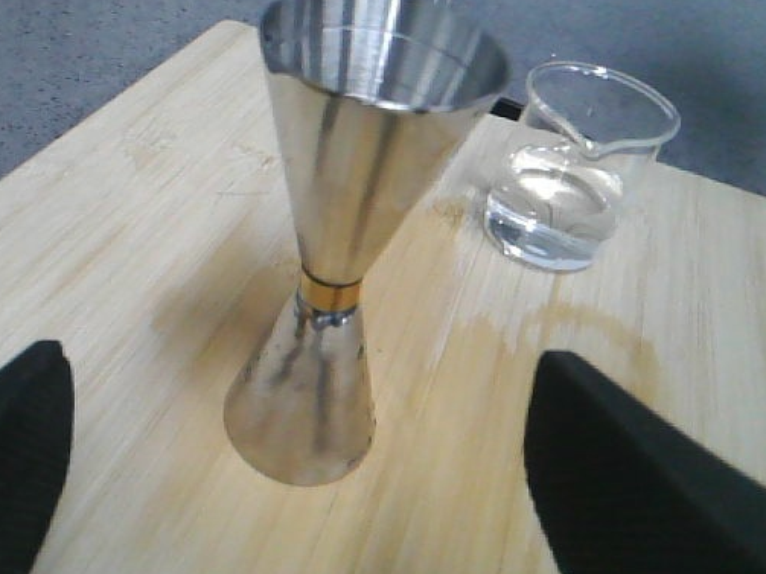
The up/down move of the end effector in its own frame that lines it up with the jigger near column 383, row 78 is 4 cm up.
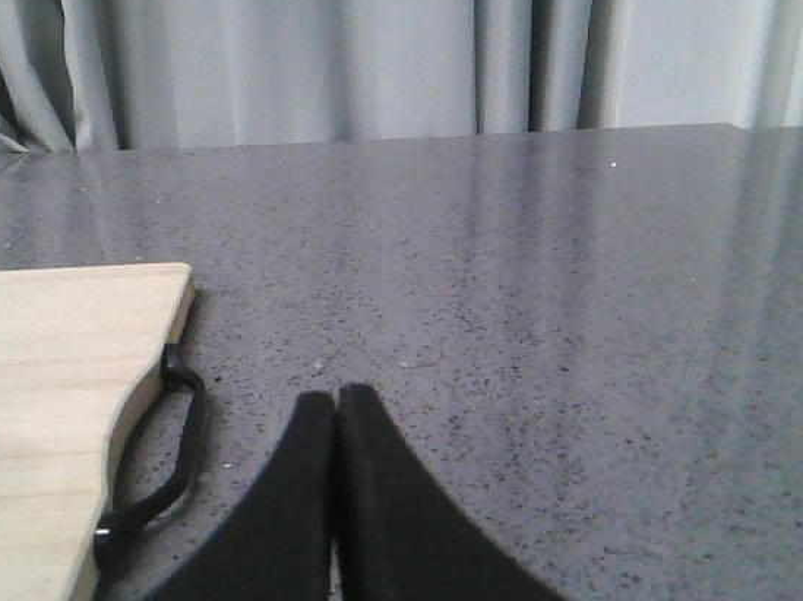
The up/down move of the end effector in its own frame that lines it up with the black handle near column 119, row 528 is 8 cm down.
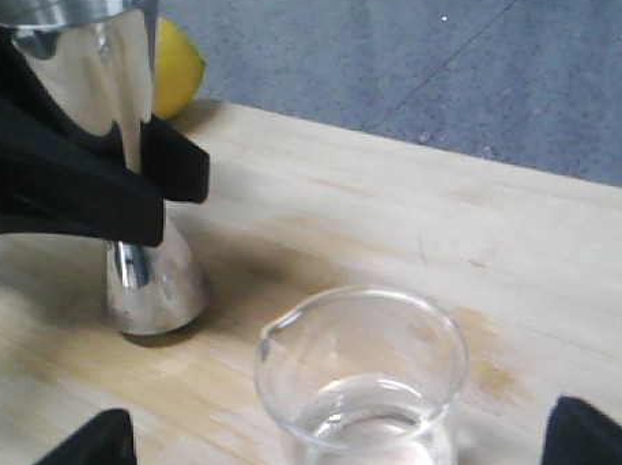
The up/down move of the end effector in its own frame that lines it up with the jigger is 7 cm up.
